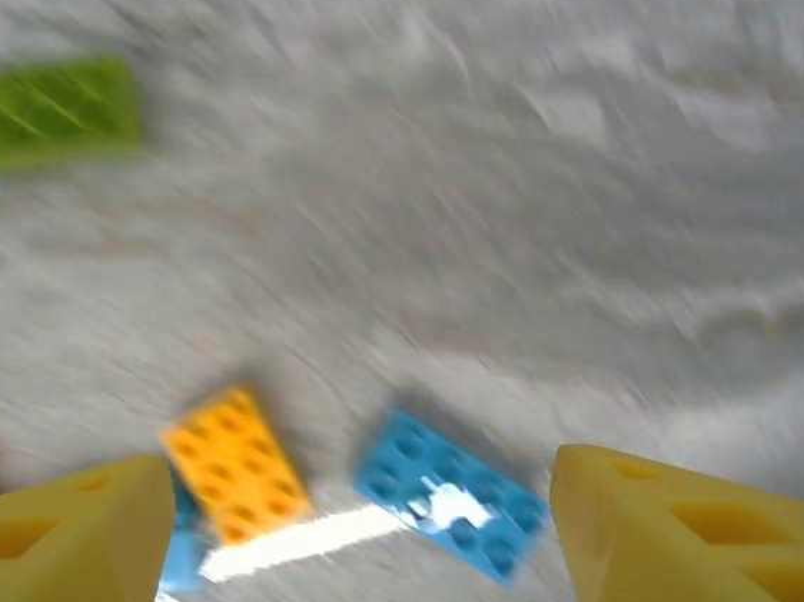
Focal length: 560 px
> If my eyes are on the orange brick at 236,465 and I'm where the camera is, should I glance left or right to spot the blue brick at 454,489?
right
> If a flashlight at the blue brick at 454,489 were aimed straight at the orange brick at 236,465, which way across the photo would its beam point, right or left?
left
